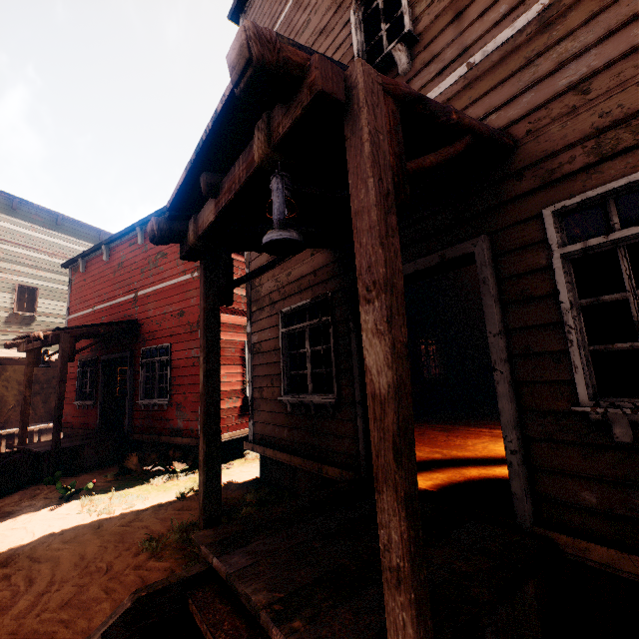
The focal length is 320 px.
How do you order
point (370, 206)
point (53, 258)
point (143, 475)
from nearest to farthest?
point (370, 206)
point (143, 475)
point (53, 258)

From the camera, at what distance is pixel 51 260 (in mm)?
15695

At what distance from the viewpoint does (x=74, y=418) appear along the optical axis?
1092 centimetres

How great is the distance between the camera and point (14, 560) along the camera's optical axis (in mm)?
3918

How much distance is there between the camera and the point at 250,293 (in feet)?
21.6

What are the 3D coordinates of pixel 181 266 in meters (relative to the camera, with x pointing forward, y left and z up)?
(8.53, 3.69, 1.43)

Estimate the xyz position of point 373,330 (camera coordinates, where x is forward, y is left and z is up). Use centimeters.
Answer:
(132, -22, -5)

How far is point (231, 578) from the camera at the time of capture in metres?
2.01

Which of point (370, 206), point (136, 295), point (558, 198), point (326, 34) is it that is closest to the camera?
point (370, 206)

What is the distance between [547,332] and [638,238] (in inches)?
31.4

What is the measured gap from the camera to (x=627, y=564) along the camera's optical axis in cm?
193

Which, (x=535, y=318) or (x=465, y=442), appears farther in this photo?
(x=465, y=442)

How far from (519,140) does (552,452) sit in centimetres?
249

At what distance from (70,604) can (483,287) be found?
16.1ft

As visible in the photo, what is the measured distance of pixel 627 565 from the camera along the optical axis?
193cm

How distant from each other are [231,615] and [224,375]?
21.0 ft

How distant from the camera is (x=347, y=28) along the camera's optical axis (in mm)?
4535

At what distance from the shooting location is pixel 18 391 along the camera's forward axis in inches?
547

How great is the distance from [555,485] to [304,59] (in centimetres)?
312

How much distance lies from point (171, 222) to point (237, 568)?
2.74m

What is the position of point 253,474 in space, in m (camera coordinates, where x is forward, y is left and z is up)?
(6.68, 1.39, -3.25)

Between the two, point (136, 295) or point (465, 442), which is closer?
point (465, 442)

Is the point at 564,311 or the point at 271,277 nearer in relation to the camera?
the point at 564,311
